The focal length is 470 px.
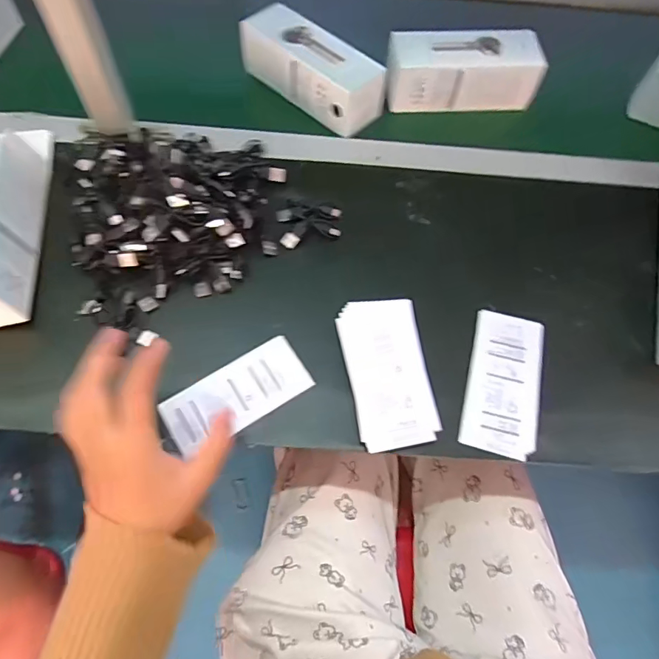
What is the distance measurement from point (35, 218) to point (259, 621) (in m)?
0.437

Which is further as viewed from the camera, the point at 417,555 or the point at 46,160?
the point at 417,555

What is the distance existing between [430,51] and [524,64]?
0.342 feet

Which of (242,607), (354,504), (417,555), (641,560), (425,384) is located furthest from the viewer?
(641,560)

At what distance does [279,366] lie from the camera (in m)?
0.414

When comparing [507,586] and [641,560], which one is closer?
[507,586]

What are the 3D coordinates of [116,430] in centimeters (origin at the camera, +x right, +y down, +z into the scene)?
(-13.8, 6.5, 30.7)

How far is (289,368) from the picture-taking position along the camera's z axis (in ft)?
1.357

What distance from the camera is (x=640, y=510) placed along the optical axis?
3.234 feet

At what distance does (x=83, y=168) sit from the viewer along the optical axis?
47.3cm

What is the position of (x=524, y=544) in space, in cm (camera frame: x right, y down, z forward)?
(19.5, 21.5, 47.6)

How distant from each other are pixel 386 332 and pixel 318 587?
0.819 ft

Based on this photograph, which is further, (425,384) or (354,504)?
(354,504)

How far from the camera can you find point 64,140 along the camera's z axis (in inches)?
20.59

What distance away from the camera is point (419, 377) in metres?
0.409

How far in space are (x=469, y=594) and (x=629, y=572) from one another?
2.526 ft

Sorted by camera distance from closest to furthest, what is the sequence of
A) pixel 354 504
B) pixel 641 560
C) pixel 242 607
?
pixel 242 607 < pixel 354 504 < pixel 641 560

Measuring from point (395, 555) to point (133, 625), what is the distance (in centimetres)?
32.1

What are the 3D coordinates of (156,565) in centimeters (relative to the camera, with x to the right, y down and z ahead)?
(-11.6, 15.9, 32.0)

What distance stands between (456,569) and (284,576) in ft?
0.586

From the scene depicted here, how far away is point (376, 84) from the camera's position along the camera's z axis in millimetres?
520

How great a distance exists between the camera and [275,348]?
422 mm

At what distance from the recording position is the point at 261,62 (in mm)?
550
